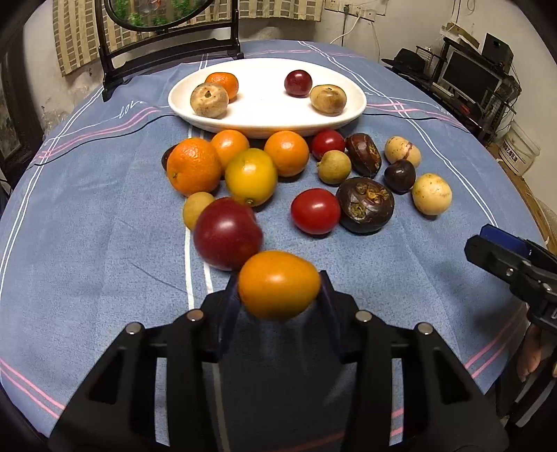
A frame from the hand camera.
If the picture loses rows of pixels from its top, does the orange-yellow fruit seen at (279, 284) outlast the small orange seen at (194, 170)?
yes
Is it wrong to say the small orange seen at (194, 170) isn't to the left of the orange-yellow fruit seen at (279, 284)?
yes
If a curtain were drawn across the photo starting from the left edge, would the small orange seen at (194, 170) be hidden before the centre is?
yes
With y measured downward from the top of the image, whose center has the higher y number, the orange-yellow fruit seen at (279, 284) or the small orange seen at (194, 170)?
the orange-yellow fruit
